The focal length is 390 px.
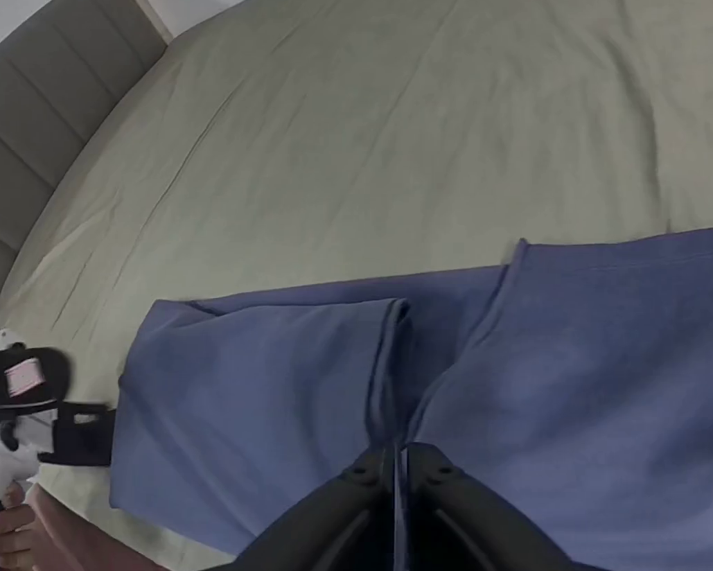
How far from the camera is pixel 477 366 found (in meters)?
0.180

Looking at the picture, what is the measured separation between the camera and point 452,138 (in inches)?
11.11

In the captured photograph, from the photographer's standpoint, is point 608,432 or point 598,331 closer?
point 608,432

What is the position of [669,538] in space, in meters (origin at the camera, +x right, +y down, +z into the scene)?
(0.131, 0.110, 0.108)

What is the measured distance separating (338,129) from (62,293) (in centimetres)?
40.2

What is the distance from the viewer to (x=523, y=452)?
15.1 cm

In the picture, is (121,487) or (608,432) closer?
(608,432)

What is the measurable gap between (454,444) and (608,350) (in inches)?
3.40

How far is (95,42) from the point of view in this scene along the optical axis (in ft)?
2.487

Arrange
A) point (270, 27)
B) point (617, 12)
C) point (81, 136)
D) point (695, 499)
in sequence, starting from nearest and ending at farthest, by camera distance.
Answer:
point (695, 499), point (617, 12), point (270, 27), point (81, 136)

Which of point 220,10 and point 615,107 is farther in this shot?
point 220,10

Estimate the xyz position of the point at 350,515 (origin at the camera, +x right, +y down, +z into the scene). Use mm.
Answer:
(-2, 46, 71)

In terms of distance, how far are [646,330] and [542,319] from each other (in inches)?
2.17

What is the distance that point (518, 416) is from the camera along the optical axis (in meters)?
0.161

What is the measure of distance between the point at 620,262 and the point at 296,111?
34.1 cm

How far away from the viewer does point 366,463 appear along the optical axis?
93 mm

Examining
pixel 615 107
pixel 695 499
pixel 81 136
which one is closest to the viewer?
pixel 695 499

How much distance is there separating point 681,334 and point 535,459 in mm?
98

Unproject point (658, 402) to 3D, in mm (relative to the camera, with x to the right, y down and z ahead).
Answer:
(135, 54, 138)

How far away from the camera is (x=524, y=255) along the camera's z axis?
209 mm

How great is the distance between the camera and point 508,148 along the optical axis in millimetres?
257

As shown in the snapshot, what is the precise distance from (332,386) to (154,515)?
0.496 feet

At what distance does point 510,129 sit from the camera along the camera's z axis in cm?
26.6
